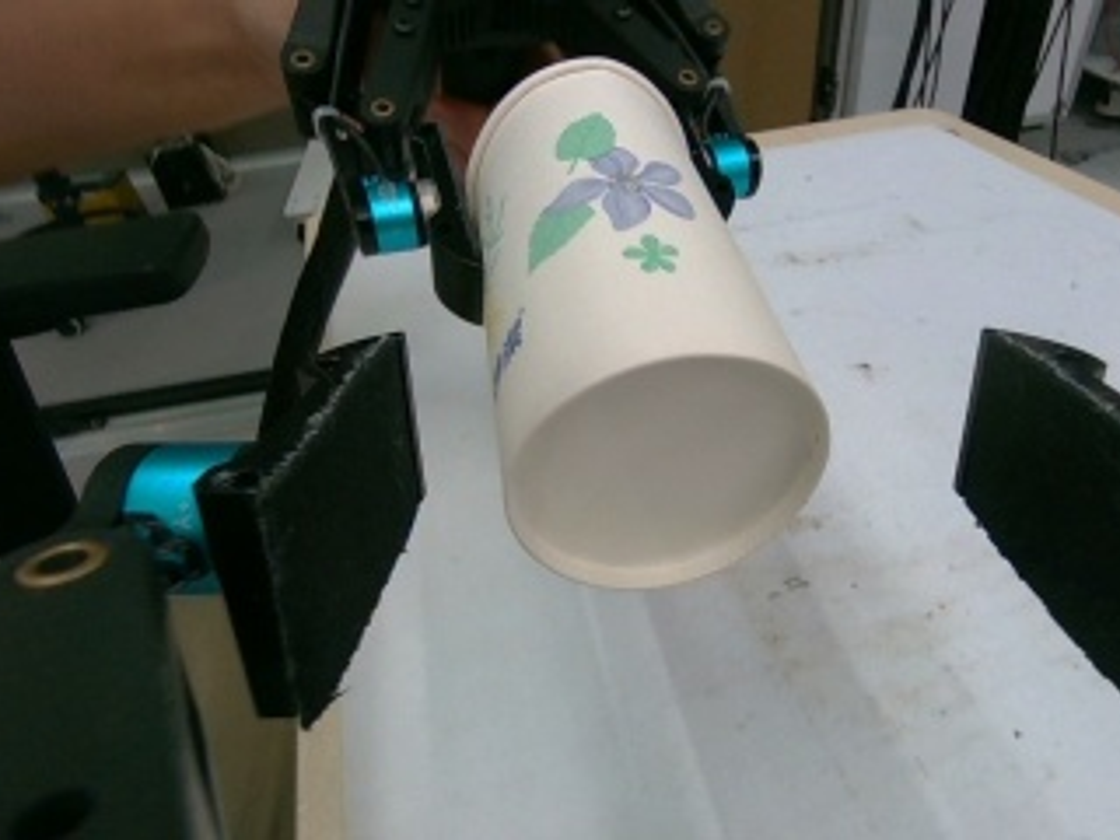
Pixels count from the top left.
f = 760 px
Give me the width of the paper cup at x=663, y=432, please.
around 4.7 centimeters
